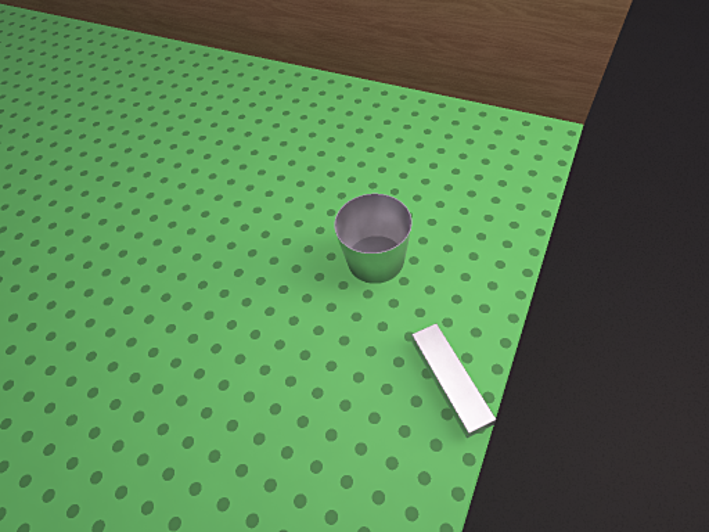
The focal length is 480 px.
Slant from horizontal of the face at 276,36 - 90 degrees
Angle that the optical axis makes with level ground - 55 degrees
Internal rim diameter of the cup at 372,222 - 3.1 inches
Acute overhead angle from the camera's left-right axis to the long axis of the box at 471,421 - 66 degrees
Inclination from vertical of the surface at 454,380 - 90 degrees
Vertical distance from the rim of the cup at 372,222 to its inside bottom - 2.6 inches
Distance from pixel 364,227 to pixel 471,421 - 9.7 inches
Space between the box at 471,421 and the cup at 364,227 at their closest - 3.0 inches
